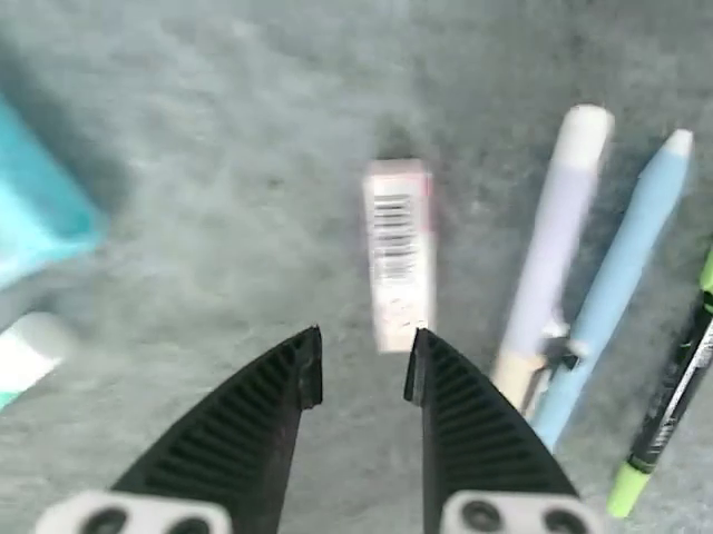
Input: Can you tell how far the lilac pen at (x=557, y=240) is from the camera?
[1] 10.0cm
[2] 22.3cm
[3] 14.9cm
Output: 3
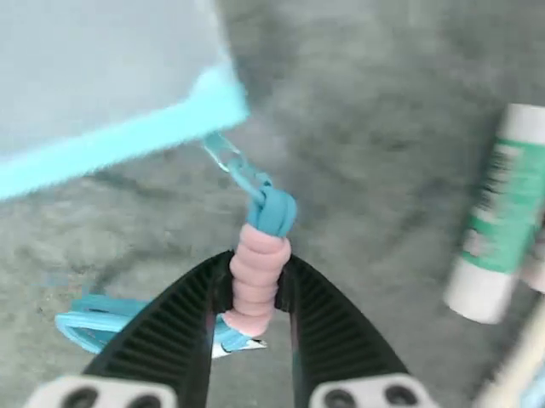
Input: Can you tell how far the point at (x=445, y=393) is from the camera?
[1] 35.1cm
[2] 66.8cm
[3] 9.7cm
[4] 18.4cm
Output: 4
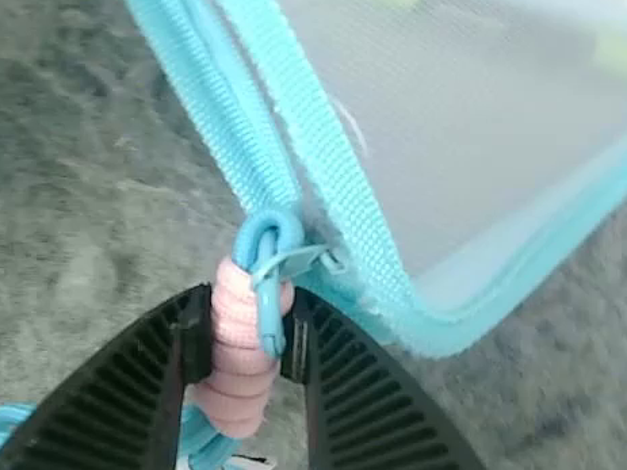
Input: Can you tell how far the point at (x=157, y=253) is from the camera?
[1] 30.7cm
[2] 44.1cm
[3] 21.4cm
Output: 3
